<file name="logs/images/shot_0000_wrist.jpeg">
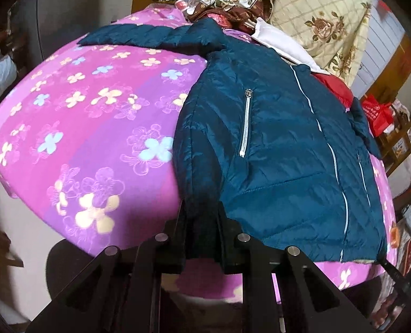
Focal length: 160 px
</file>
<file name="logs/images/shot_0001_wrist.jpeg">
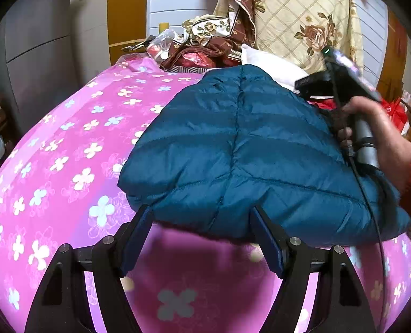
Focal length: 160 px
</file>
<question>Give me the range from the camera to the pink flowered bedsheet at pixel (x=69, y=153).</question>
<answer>Approximately 8.9in.</answer>
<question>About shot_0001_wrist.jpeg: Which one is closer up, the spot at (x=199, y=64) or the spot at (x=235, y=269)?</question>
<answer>The spot at (x=235, y=269) sits closer.</answer>
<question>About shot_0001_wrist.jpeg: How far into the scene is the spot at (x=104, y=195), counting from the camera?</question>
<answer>Roughly 7.1in from the viewpoint.</answer>
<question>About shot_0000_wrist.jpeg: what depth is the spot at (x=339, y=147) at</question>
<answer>That's 9.9in.</answer>
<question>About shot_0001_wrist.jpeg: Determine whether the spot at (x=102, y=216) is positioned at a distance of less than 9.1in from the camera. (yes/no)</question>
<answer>yes</answer>
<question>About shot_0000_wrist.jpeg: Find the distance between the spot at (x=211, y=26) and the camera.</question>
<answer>It's roughly 13.0in from the lens.</answer>
